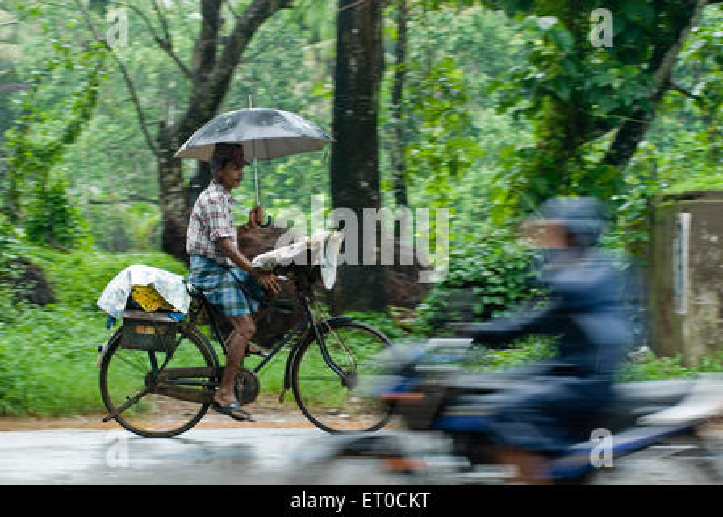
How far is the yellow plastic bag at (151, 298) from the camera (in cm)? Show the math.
Endpoints: (132, 287), (179, 312)
Real size ≈ 35.9 cm
Size in the image = √((179 − 132)² + (312 − 287)²) = 53 px
Focal length ≈ 1940 px
Depth = focal length × real size ÷ size in the image = 1940 × 35.9 ÷ 53 = 1314.1 cm
